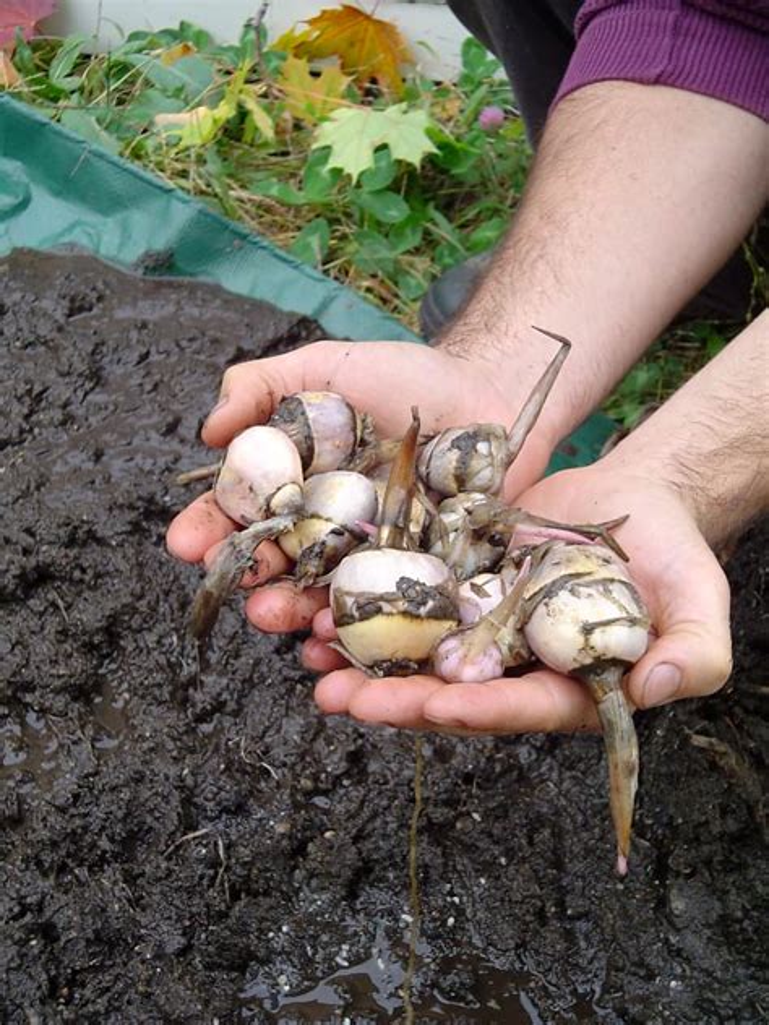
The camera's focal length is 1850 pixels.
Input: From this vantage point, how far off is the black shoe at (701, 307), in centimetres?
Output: About 112.1 cm.
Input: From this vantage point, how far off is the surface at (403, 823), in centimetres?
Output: About 80.5 cm.
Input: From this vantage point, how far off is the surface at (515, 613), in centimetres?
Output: About 64.4 cm.
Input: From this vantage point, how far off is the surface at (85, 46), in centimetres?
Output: About 128.9 cm.
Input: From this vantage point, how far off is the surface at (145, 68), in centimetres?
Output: About 124.3 cm.
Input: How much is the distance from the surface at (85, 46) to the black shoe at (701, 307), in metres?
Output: About 0.478 m.
